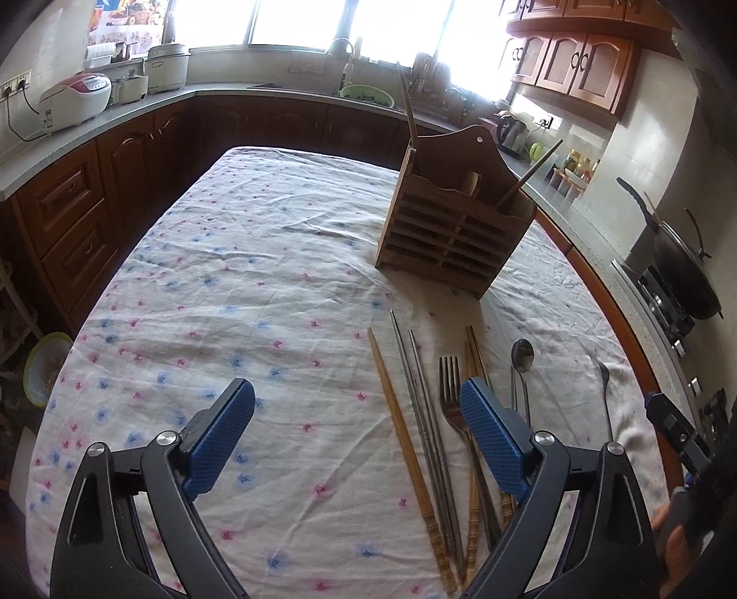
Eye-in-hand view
Q: What's the z-distance of the table at (258, 257) from the camera, in inches? Format: JSON
A: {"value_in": 11.4}
Q: Report the depth value at the spot at (414, 189). (in inches) Format: JSON
A: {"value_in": 10.0}
Q: What's the camera depth reading for the spot at (390, 369), in inches? Format: JSON
A: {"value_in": 9.2}
Q: Q: distance between the table at (258, 257) and the spot at (237, 122), in inches? Format: JSON
A: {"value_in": 51.1}
Q: Which sits in front relative to the camera, the spot at (485, 410) or the spot at (411, 296)? Format: JSON
A: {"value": "spot at (485, 410)"}
